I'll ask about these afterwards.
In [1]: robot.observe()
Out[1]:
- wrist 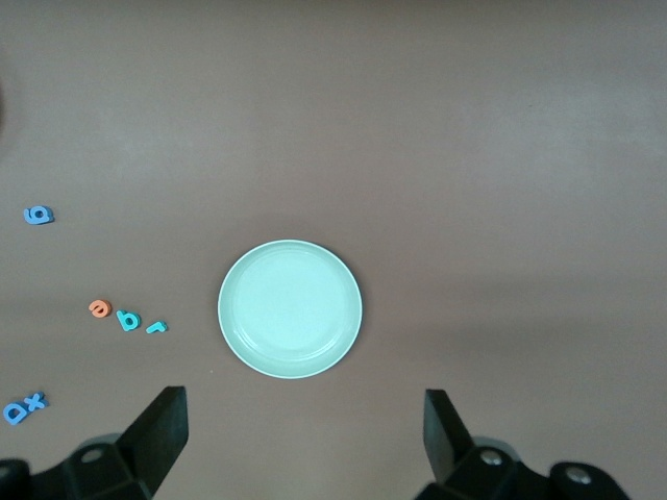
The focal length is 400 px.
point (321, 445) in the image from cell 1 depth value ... 24.0 inches
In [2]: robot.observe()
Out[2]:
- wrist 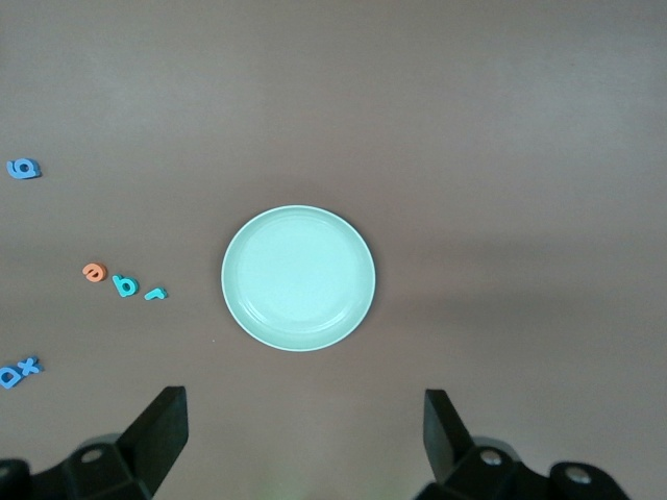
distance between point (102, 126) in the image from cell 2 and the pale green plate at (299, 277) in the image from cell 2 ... 12.2 inches
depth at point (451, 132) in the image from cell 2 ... 19.8 inches
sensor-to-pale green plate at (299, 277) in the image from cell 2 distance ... 21.2 inches
